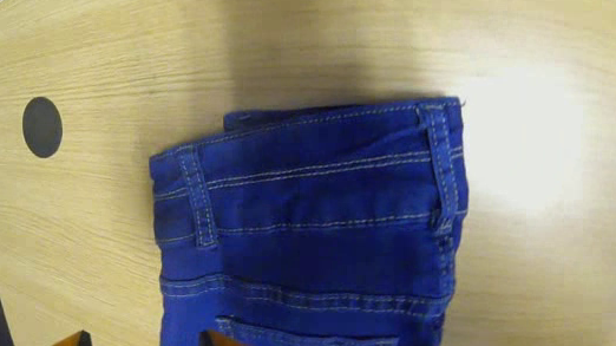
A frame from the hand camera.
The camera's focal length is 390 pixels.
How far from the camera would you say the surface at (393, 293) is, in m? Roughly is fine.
0.19 metres or so.
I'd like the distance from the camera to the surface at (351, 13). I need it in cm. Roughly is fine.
About 20 centimetres.
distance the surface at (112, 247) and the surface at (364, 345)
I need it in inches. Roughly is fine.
That's roughly 8 inches.
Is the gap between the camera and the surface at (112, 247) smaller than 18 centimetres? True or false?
false
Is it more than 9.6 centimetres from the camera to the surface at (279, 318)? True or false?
true
